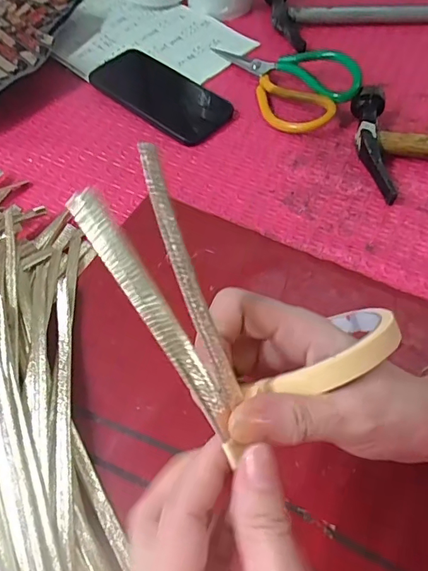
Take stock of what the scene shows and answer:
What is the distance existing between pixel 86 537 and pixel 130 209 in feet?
0.909

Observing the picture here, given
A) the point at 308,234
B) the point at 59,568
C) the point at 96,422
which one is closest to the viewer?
the point at 59,568

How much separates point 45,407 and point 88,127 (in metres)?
0.328

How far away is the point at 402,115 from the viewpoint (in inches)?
19.65

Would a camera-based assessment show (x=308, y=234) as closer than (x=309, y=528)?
No

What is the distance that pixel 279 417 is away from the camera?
16.5 centimetres

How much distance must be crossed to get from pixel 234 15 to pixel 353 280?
426 millimetres

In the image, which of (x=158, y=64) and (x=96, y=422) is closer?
(x=96, y=422)

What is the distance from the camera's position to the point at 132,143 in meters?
0.483

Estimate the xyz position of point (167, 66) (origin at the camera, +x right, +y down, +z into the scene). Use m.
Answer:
(-0.054, -0.254, 0.544)

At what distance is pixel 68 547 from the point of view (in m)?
0.245

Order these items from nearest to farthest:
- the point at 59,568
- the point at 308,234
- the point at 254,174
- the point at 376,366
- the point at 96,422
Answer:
the point at 376,366
the point at 59,568
the point at 96,422
the point at 308,234
the point at 254,174

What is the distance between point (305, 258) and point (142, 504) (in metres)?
0.252

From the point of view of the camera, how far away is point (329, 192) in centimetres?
44.8

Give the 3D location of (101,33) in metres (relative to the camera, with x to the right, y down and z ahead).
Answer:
(-0.144, -0.322, 0.597)

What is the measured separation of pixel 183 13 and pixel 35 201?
0.353 metres

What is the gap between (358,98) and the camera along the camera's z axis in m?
0.482

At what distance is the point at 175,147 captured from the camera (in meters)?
0.481

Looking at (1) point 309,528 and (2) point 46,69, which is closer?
(1) point 309,528

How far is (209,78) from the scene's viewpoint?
1.795ft

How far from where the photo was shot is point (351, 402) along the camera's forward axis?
0.177 metres

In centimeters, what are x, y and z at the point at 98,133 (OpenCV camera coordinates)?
(-12.3, -16.1, 49.4)

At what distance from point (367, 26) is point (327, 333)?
55.7 cm
